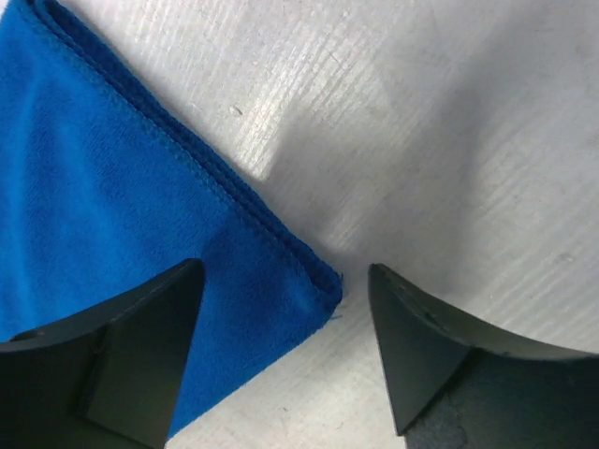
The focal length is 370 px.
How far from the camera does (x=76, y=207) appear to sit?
0.174m

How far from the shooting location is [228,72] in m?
0.137

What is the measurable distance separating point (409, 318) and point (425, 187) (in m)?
0.058

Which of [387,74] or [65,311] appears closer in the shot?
[387,74]

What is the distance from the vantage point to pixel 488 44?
11.4 centimetres

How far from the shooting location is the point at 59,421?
65 millimetres

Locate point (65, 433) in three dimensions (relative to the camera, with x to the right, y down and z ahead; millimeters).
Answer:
(-44, 38, 68)

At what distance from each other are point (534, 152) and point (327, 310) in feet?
0.316

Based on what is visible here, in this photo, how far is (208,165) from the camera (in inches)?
5.82

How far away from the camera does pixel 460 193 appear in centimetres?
13.4

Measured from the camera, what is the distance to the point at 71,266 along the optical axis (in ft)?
0.621

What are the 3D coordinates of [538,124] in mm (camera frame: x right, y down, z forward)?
(79, -34, 119)

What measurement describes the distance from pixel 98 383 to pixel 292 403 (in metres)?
0.141

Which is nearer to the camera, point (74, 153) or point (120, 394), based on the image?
point (120, 394)

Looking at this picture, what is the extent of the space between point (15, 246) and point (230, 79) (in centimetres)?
14.9

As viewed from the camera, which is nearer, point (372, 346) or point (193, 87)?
point (193, 87)

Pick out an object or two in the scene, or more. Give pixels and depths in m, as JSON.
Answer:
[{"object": "folded towel", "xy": [140, 234], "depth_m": 0.168}]

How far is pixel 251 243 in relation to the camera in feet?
0.510
